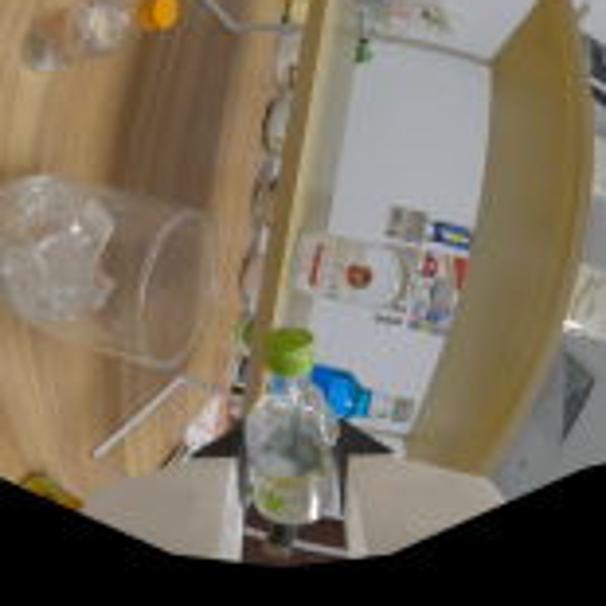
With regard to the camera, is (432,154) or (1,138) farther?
(432,154)

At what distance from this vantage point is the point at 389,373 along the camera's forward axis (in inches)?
85.55

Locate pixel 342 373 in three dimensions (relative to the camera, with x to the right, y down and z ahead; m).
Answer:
(0.026, 0.048, 0.225)

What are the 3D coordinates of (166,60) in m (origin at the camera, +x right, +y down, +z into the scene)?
(-0.121, -0.214, 0.230)

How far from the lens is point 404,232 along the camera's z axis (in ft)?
6.258

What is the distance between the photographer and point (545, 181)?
0.177m

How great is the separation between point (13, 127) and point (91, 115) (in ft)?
0.233

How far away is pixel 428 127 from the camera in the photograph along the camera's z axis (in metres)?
1.701

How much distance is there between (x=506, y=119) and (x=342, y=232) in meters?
1.750

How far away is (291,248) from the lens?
18.4cm

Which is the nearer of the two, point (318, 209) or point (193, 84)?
point (318, 209)

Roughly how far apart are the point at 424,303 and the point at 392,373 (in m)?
0.510

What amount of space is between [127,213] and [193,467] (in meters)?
0.089

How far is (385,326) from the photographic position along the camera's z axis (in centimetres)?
208.8

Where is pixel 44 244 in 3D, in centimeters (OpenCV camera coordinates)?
(-9.5, -1.9, 9.9)

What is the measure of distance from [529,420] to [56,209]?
284.4cm

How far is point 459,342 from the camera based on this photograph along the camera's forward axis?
319mm

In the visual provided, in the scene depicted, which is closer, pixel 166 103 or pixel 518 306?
pixel 518 306

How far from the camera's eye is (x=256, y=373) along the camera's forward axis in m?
0.196

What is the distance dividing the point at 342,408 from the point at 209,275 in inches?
4.84

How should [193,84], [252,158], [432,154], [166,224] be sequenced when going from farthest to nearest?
[432,154], [252,158], [193,84], [166,224]

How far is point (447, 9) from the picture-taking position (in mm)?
897

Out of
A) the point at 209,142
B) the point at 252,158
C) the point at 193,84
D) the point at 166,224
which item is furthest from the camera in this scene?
the point at 252,158
